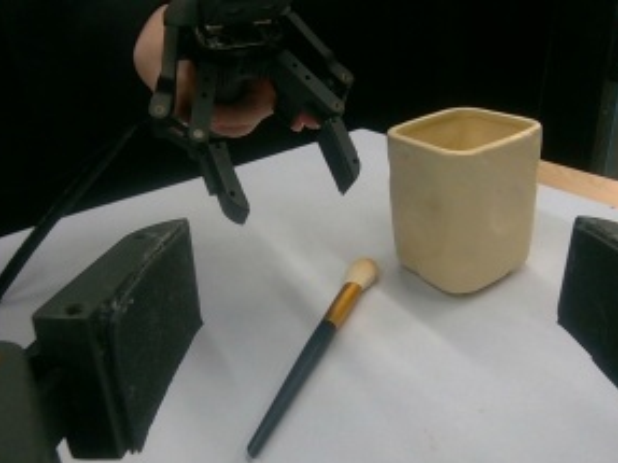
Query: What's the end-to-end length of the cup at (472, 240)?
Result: 14.0cm
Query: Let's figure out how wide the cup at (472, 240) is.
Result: 9.9cm
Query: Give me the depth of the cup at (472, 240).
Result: 30.6cm
